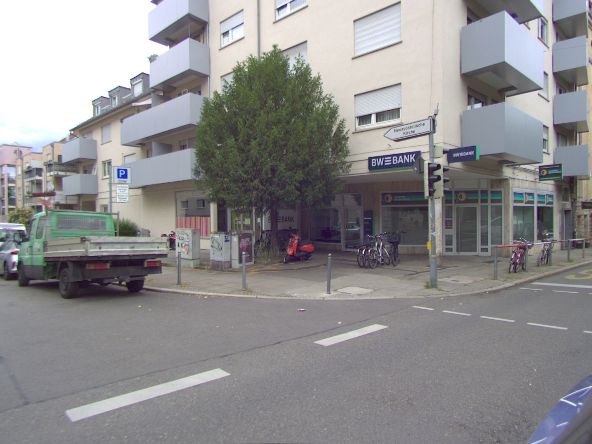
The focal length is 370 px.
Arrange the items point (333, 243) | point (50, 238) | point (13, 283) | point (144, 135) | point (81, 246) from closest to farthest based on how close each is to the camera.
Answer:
point (81, 246) < point (50, 238) < point (13, 283) < point (333, 243) < point (144, 135)

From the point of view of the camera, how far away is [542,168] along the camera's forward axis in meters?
19.3

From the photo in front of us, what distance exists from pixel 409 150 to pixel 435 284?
550cm

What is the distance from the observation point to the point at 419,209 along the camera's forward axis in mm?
17385

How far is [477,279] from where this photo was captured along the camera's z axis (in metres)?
10.2

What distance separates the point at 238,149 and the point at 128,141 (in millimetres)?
15502

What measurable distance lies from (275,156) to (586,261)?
1343cm

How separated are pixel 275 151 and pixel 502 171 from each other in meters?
10.4

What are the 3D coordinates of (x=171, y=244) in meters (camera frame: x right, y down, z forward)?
(-3.12, 0.53, 9.04)

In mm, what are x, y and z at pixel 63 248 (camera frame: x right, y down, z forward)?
(-5422, 604, 8322)

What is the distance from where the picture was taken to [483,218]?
16628 millimetres

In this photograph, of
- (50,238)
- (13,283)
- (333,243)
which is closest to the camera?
(50,238)

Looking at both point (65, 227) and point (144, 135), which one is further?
point (144, 135)

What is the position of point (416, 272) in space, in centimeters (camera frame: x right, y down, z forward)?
(368, 149, 1151)

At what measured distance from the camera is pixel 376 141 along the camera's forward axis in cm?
1414

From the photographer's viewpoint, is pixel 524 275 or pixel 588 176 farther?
pixel 588 176

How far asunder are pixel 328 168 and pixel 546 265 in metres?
8.49

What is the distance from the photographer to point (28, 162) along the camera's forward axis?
1633 inches

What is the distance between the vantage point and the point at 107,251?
7.82 meters

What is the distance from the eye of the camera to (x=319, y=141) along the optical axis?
1254cm

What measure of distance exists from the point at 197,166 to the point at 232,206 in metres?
1.96

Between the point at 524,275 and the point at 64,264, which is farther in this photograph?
the point at 524,275

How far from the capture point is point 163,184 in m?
24.0
